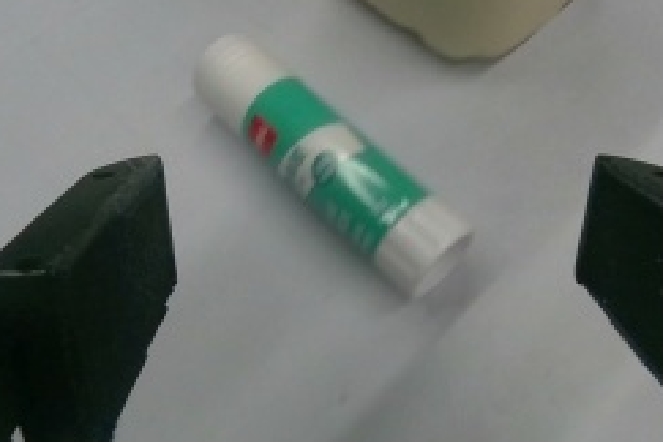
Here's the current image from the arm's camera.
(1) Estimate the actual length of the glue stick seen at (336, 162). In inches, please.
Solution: Approximately 3.9 inches.
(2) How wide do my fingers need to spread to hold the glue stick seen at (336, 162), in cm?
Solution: Best guess: 2.4 centimeters.
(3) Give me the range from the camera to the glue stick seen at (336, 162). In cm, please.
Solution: Approximately 16.1 centimeters.
